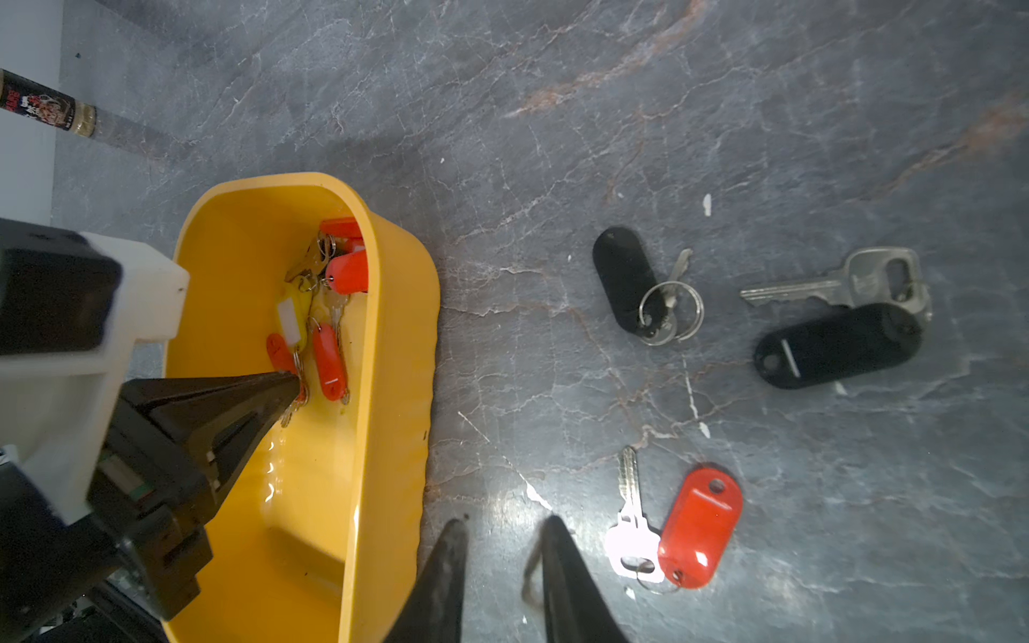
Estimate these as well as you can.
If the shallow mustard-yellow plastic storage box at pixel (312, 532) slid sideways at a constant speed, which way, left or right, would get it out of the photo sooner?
Left
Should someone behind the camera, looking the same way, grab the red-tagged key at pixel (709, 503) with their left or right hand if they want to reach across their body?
Left
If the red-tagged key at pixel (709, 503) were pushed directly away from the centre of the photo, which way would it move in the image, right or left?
Right
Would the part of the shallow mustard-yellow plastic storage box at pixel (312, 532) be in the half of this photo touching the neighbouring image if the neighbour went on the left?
Yes
